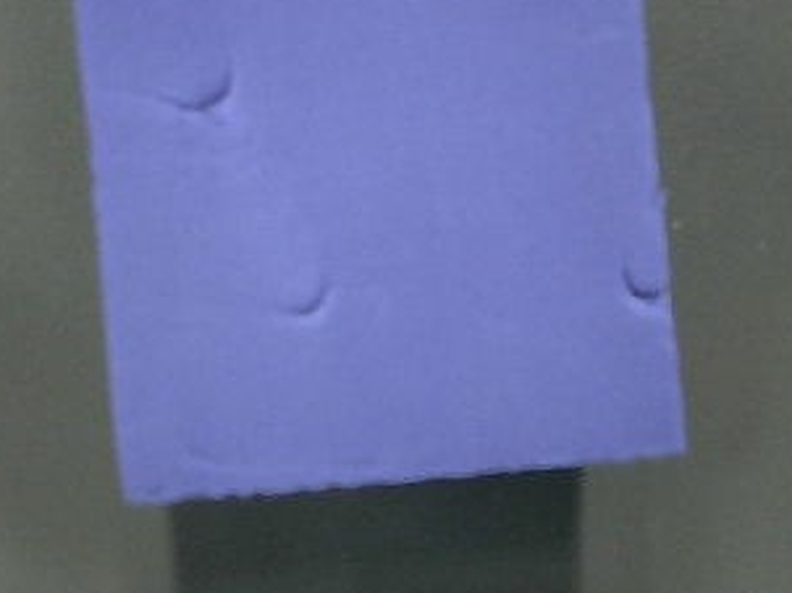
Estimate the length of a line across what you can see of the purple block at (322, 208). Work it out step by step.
True span ≈ 6.0 cm
Edge pixels: (101, 228), (657, 178)
Apparent span = √((657 − 101)² + (228 − 178)²) = 558 px
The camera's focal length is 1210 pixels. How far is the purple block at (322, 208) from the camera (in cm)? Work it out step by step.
Depth = focal length × true span / apparent span = 1210 × 6.0 / 558 = 13.0 cm
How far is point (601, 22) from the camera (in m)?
0.130
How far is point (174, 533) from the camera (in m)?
0.194
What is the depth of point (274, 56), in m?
0.130
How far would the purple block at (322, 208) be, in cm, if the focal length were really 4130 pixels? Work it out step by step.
Depth = focal length × true span / apparent span = 4130 × 6.0 / 558 = 44.4 cm
